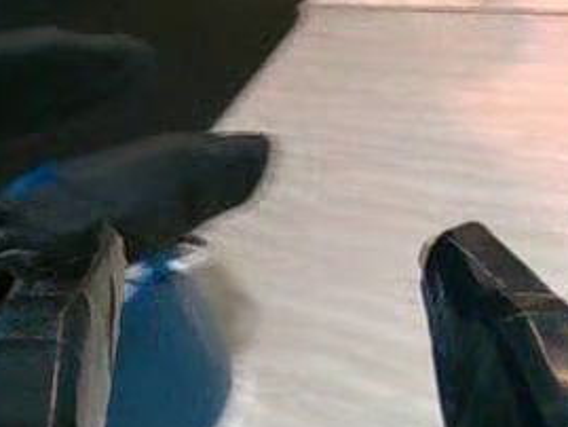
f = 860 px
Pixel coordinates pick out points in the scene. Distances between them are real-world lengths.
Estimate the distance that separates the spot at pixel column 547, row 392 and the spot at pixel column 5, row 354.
The straight-line distance between the spot at pixel column 547, row 392 and the spot at pixel column 5, row 354 is 4.6 centimetres.
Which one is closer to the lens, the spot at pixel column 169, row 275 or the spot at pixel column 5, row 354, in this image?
Depth-wise, of the spot at pixel column 169, row 275 and the spot at pixel column 5, row 354, the nearer is the spot at pixel column 5, row 354.
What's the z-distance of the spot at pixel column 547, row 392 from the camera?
The range from the camera to the spot at pixel column 547, row 392 is 7.5 centimetres.
